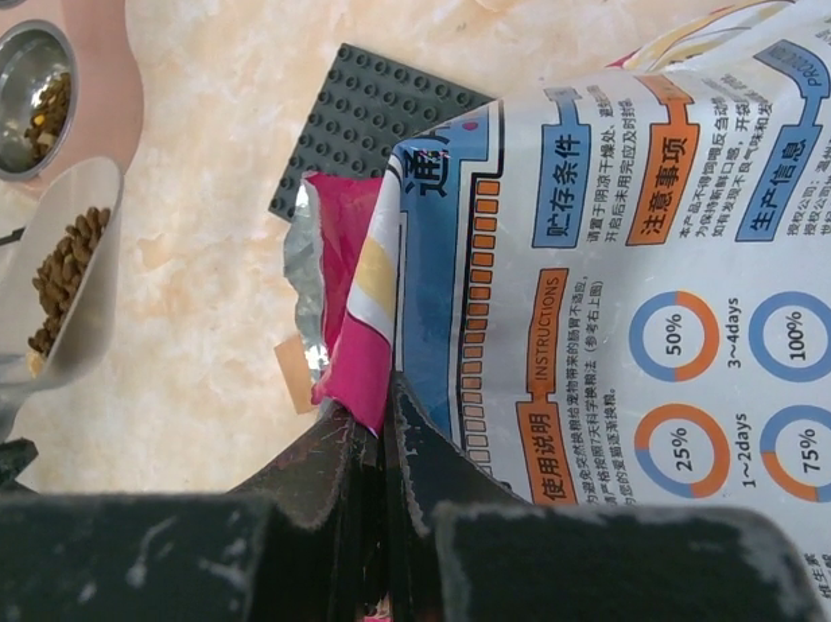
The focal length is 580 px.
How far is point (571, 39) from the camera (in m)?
0.341
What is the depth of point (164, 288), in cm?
46.9
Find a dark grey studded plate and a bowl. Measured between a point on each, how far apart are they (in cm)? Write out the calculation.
Dark grey studded plate: at (380, 102), depth: about 38.3 cm
Bowl: at (27, 62), depth: about 50.2 cm
Offset in the image plane: about 32.1 cm
Depth offset = 50.2 - 38.3 = 11.9 cm
Distance = sqrt(offset in the image plane^2 + depth offset^2) = sqrt(32.1^2 + 11.9^2) = 34.2 cm
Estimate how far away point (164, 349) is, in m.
0.466
